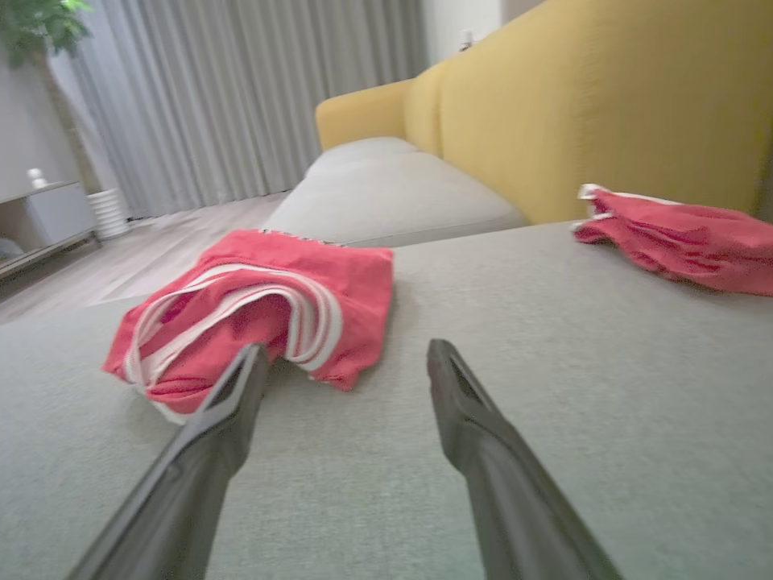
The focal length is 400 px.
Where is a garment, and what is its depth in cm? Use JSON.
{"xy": [282, 291], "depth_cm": 23.0}
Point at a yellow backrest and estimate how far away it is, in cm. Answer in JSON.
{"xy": [618, 91], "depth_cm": 54.0}
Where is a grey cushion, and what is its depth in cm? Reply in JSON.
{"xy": [382, 196], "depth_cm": 87.1}
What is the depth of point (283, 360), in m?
0.300
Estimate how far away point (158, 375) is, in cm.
24.4
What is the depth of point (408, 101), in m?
2.378
